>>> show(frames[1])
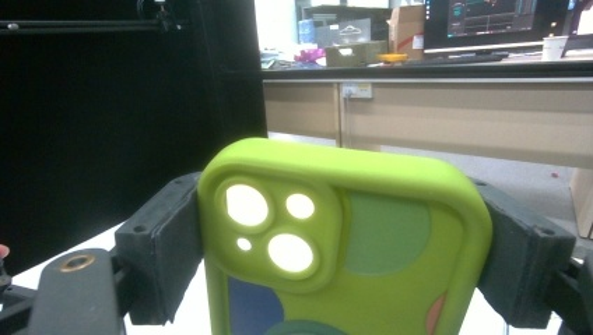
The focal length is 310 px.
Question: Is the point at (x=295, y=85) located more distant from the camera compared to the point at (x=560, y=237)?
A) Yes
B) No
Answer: A

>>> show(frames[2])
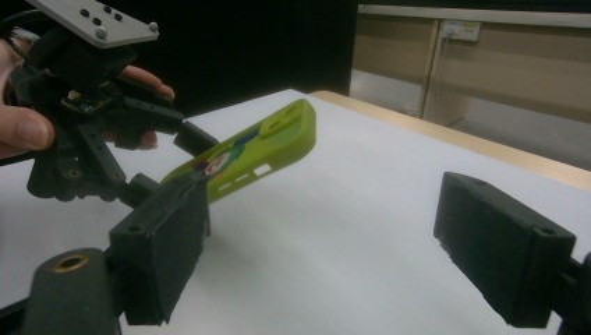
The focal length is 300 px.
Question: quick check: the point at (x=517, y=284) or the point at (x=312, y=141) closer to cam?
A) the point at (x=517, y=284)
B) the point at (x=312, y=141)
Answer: A

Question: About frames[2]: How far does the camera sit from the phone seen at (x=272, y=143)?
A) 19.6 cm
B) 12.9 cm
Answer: A

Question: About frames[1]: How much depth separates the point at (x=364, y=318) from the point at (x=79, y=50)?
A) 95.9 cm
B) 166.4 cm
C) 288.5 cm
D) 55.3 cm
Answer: A

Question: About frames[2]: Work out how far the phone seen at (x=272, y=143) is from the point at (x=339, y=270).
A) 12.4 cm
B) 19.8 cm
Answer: A

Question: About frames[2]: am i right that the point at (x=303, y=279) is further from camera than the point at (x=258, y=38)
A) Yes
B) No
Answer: B

